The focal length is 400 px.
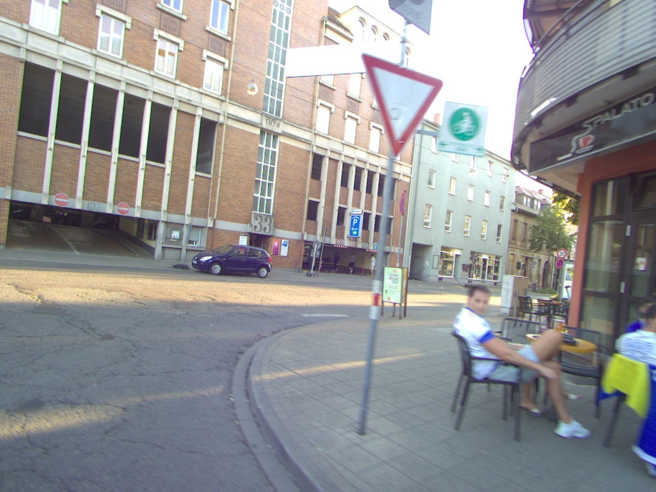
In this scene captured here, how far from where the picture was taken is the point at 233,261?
19.7 m

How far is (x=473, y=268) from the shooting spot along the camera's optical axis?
4173cm

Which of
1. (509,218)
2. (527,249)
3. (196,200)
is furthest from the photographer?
(527,249)

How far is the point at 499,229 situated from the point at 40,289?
4395cm

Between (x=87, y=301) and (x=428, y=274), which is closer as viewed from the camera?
(x=87, y=301)

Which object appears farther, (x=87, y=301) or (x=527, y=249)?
(x=527, y=249)

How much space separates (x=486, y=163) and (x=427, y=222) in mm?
33696

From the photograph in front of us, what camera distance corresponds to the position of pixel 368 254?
118 feet

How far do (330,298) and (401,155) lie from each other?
10.9m

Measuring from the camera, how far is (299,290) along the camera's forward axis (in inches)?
601

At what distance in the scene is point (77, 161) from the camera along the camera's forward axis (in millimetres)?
19070

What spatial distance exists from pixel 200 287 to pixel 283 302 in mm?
2798

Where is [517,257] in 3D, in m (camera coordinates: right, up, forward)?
(22.21, -1.32, 47.66)

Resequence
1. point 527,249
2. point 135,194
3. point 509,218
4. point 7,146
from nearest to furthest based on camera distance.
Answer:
point 7,146 < point 135,194 < point 509,218 < point 527,249

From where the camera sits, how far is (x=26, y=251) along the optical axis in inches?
703

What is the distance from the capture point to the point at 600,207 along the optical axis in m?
7.70

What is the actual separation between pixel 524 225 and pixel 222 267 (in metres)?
41.0

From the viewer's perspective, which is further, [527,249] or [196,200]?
[527,249]

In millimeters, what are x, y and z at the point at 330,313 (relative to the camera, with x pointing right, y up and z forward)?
(73, -1712, 10602)

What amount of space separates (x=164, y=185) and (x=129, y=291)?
13.3m

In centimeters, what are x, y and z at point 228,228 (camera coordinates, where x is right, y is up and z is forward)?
(-591, 100, 2396)

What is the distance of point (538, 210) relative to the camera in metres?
52.0

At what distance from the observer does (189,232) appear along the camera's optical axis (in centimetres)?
2011
